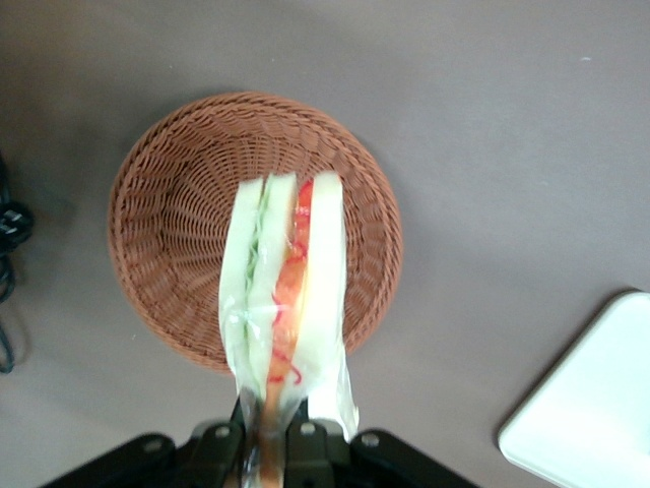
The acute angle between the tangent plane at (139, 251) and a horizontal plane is 59°.
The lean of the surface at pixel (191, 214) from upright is 86°.
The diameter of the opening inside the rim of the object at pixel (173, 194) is 0.265m.
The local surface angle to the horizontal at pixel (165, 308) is 55°.
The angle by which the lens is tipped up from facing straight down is 17°.
